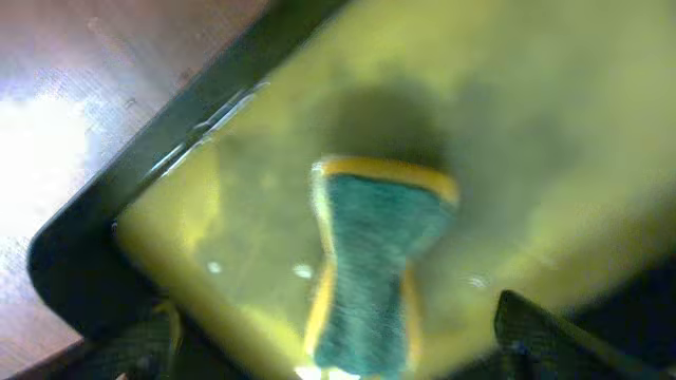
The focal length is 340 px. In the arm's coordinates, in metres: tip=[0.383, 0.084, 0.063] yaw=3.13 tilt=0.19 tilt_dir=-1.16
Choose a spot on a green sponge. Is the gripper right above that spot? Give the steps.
Green sponge: at (375, 253)
Going straight down, the gripper lands at: (344, 247)
Gap right in the picture ~ 0.012 m
Gap up in the picture ~ -0.002 m
Picture right, in the arm's axes = (cos(yaw), sin(yaw)) = (cos(3.13), sin(3.13)) = (-1.000, 0.012)
Picture up, in the arm's axes = (-sin(yaw), cos(yaw)) = (-0.012, -1.000)
Move = gap right * picture right + gap up * picture up = 0.012 * (-1.000, 0.012) + (-0.002) * (-0.012, -1.000) = (-0.012, 0.002) m
New position = tip + move = (0.383, 0.084) + (-0.012, 0.002) = (0.371, 0.086) m
Length of the move = sqrt((-0.012)**2 + 0.002**2) = 0.012 m
Lined up (within 0.02 m)? 0.012 < 0.02, so yes
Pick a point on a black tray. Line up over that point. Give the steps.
Black tray: at (158, 158)
Going straight down, the gripper lands at: (344, 247)
Gap right in the picture ~ -0.081 m
Gap up in the picture ~ 0.030 m
Picture right, in the arm's axes = (cos(yaw), sin(yaw)) = (cos(3.13), sin(3.13)) = (-1.000, 0.012)
Picture up, in the arm's axes = (-sin(yaw), cos(yaw)) = (-0.012, -1.000)
Move = gap right * picture right + gap up * picture up = -0.081 * (-1.000, 0.012) + 0.030 * (-0.012, -1.000) = (0.081, -0.031) m
New position = tip + move = (0.383, 0.084) + (0.081, -0.031) = (0.464, 0.053) m
Length of the move = sqrt(0.081**2 + (-0.031)**2) = 0.087 m
Lined up before the move (within 0.02 m)? 0.087 >= 0.02, so no
